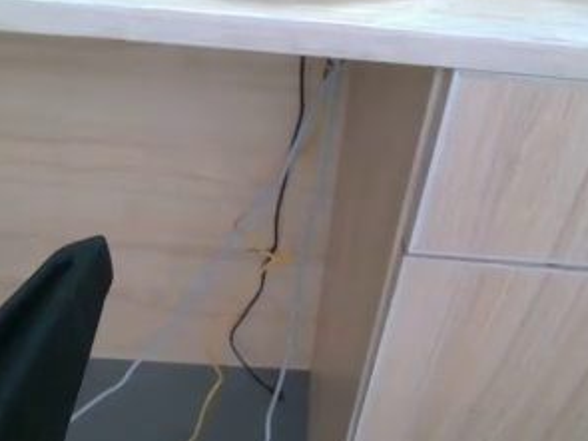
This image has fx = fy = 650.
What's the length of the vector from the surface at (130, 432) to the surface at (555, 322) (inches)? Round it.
37 inches.
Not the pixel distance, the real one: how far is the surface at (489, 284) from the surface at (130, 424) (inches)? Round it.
37 inches.
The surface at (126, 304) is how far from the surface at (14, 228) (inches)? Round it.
9 inches.
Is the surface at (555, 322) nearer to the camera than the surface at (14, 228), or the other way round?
The surface at (555, 322).
